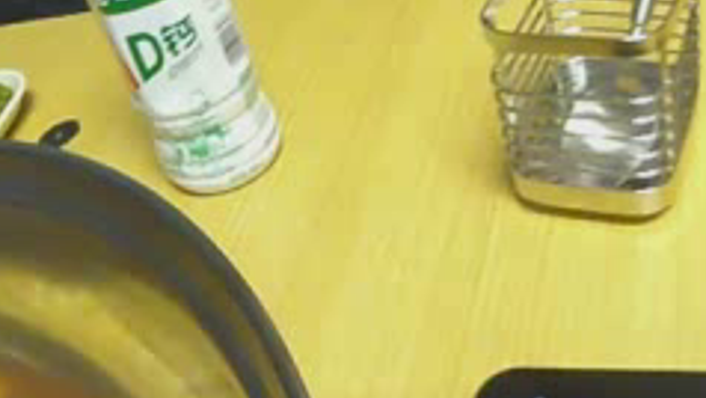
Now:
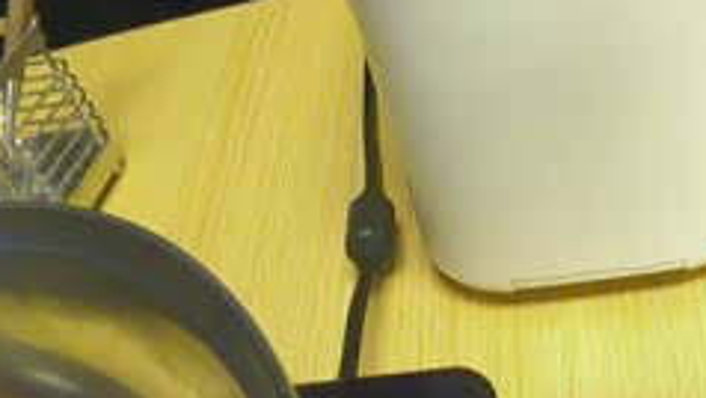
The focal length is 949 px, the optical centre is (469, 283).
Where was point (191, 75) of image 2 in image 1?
out of view
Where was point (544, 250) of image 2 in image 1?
out of view
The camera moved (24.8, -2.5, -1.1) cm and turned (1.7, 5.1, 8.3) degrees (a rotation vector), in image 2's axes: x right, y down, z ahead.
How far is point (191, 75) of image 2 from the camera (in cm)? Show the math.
In image 1: out of view, so can't triangulate
Depth by eye ~ 52.7 cm
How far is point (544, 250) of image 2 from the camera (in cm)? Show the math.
In image 1: out of view, so can't triangulate
Depth by eye ~ 32.3 cm
